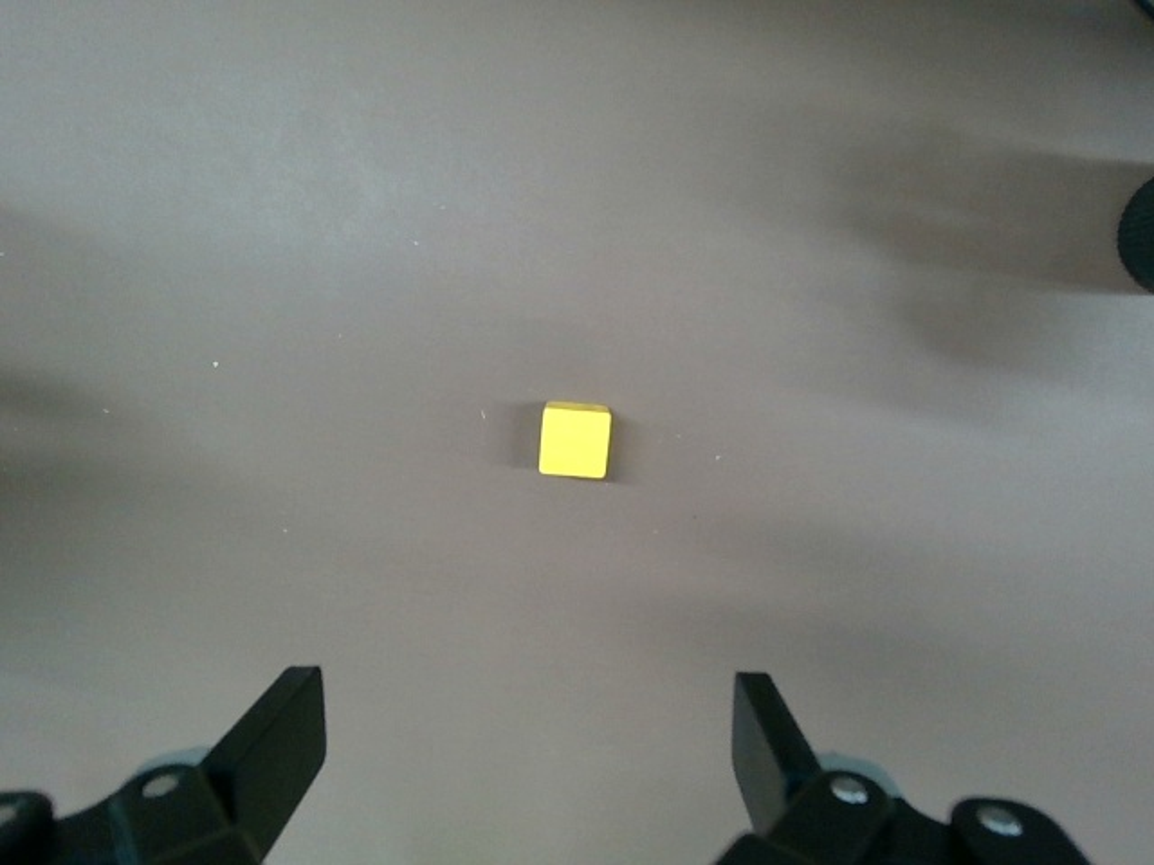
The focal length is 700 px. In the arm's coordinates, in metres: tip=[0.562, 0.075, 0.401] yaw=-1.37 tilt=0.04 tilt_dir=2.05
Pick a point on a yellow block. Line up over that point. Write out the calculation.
Yellow block: pixel (577, 440)
Spot straight below the gripper: (579, 454)
Gap right in the image ≈ -0.001 m
Gap up in the image ≈ 0.010 m
Image right, in the arm's axes = (cos(yaw), sin(yaw)) = (cos(-1.37), sin(-1.37)) = (0.199, -0.980)
Image up, in the arm's axes = (-sin(yaw), cos(yaw)) = (0.980, 0.199)
Move = gap right × image right + gap up × image up = -0.001 × (0.199, -0.980) + 0.010 × (0.980, 0.199) = (0.010, 0.003) m
New position = tip + move = (0.562, 0.075) + (0.010, 0.003) = (0.572, 0.078) m
Length of the move = √(0.010² + 0.003²) = 0.010 m
Lined up already (within 0.02 m)? 0.010 < 0.02, so yes
